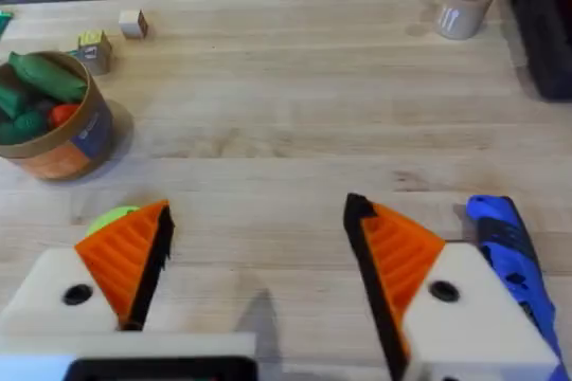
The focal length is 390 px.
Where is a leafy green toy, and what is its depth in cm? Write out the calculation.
Position in the image: (37, 70)
Edge pixels: (39, 88), (54, 63)
Size in pixels = √((54 - 39)² + (88 - 63)²) = 29 px
Physical size ≈ 3.4 cm
Distance from the camera = focal length × physical size / size in pixels = 390 × 3.4 / 29 = 45.7 cm
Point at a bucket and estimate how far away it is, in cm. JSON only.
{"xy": [58, 157], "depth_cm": 43.3}
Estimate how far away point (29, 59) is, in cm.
45.2
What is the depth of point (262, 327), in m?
0.394
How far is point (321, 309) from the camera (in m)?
0.397
